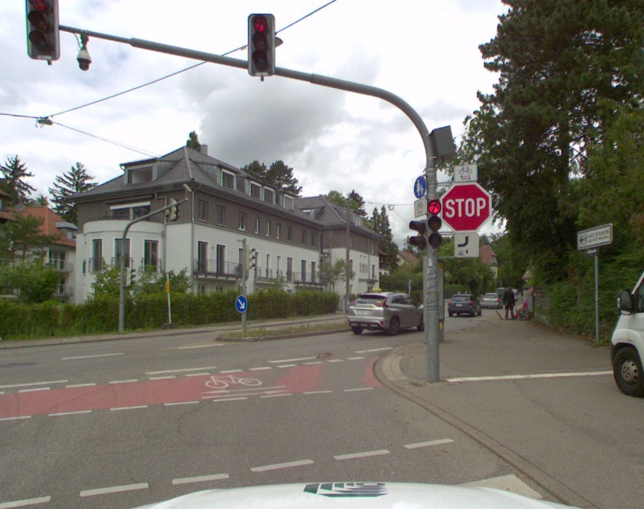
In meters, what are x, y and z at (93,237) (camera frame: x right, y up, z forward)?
(-16.26, 1.07, 36.27)

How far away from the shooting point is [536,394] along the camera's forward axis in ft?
23.9

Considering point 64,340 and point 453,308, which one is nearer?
point 64,340

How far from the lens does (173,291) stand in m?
33.0

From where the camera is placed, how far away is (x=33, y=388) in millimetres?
8665

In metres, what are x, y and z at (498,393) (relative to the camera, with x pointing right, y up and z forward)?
(2.71, -2.11, 7.42)

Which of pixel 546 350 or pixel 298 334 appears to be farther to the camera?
pixel 298 334

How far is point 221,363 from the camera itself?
36.7ft

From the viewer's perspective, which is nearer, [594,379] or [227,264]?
[594,379]

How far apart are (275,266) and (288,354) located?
1316 inches

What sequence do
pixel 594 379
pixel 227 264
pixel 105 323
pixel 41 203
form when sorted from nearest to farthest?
1. pixel 594 379
2. pixel 105 323
3. pixel 227 264
4. pixel 41 203

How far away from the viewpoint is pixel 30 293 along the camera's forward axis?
120 feet

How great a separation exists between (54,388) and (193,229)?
28.5 meters

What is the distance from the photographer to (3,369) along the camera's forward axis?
1172 centimetres

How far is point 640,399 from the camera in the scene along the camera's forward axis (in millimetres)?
6724

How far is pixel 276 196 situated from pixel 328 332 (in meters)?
31.7

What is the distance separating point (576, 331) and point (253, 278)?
101 ft

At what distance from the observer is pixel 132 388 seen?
27.5 ft

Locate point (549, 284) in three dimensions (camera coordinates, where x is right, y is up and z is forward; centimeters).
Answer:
(867, -117, 1870)

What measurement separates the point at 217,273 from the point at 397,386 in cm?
3225

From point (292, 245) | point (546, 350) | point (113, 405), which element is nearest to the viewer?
point (113, 405)

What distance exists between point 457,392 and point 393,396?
1.34 m

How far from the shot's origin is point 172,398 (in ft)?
24.7
